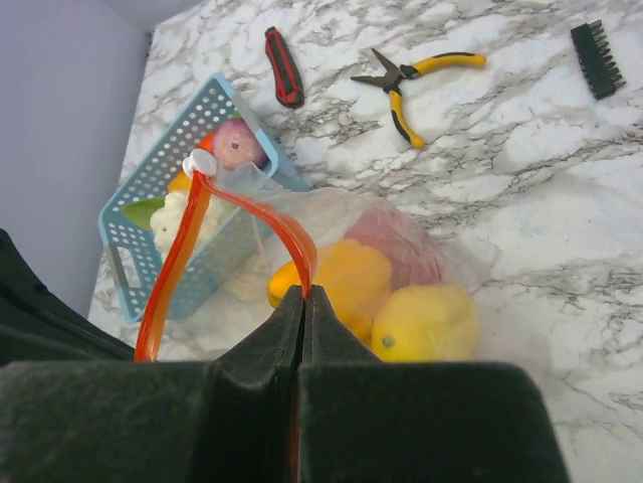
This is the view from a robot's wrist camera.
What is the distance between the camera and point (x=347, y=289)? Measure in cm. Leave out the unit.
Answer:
27.0
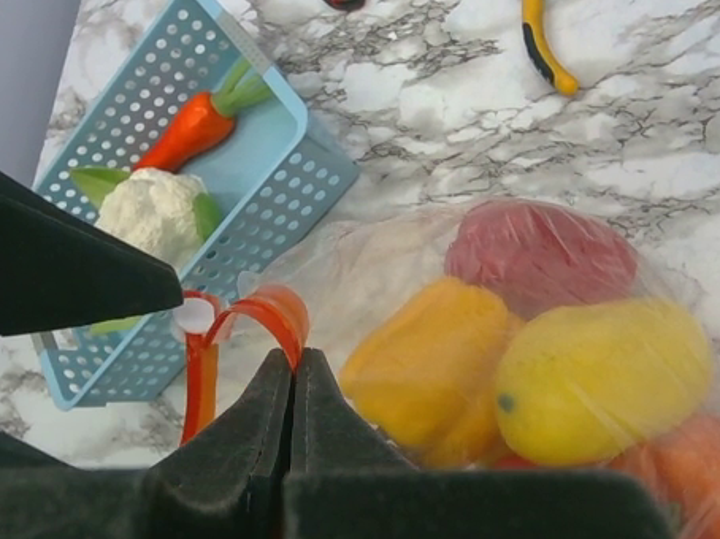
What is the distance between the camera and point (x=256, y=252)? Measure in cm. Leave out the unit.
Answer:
45.2
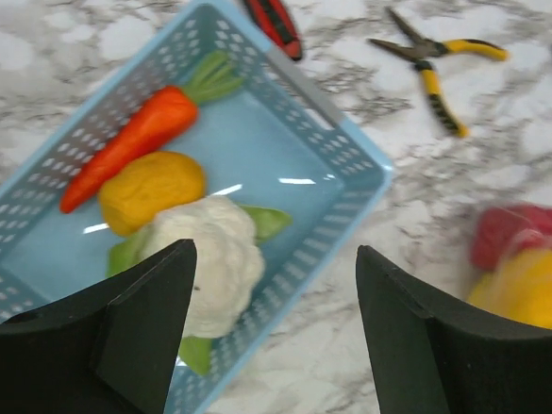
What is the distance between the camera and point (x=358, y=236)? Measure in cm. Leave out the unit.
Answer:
38.3
